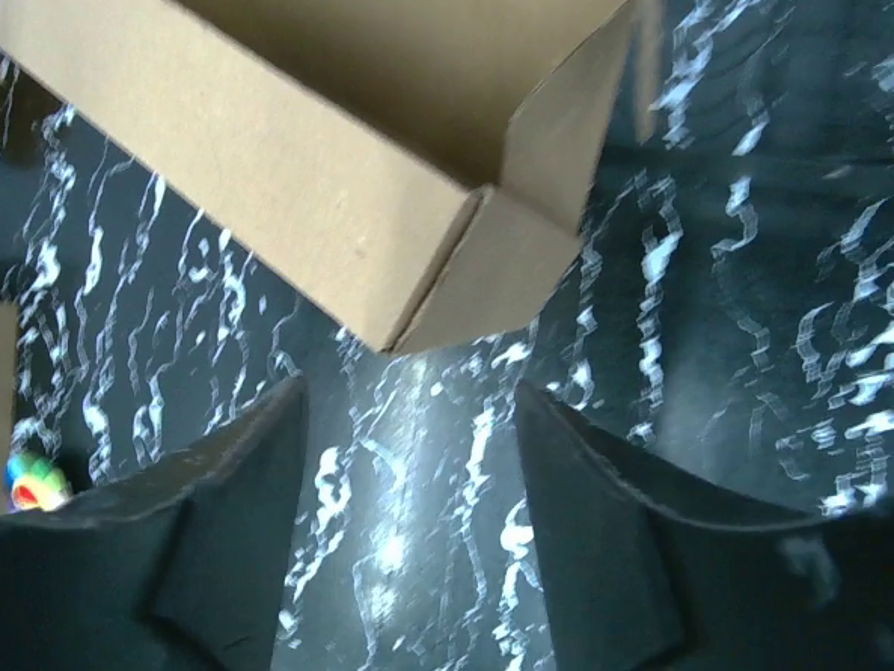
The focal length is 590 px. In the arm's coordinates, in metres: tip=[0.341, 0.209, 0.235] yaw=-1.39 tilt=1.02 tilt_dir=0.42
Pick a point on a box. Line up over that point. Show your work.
Box: pixel (293, 131)
Spot straight below the gripper: (547, 382)
Error right in the image ~ -0.053 m
Error up in the image ~ 0.087 m
Image right, in the arm's axes = (cos(yaw), sin(yaw)) = (cos(-1.39), sin(-1.39)) = (0.180, -0.984)
Image up, in the arm's axes = (-sin(yaw), cos(yaw)) = (0.984, 0.180)
Move = error right * image right + error up * image up = -0.053 * (0.180, -0.984) + 0.087 * (0.984, 0.180) = (0.076, 0.068) m
Target = tip + move = (0.341, 0.209) + (0.076, 0.068) = (0.417, 0.277) m
Length of the move = sqrt(0.076**2 + 0.068**2) = 0.102 m
Lined up before moving (within 0.02 m)? 0.102 >= 0.02, so no
